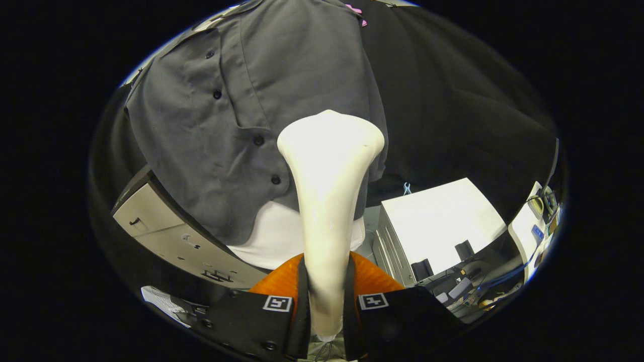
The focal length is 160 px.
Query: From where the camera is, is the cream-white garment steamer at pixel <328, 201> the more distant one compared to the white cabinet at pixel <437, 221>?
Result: No
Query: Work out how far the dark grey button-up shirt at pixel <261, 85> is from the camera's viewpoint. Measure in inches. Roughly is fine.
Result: 7 in
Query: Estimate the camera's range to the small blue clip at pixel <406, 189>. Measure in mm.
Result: 1347 mm
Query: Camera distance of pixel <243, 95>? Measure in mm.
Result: 174 mm
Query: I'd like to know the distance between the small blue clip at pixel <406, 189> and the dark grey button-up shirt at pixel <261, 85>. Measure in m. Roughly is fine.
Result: 1.45 m
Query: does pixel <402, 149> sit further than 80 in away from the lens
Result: No
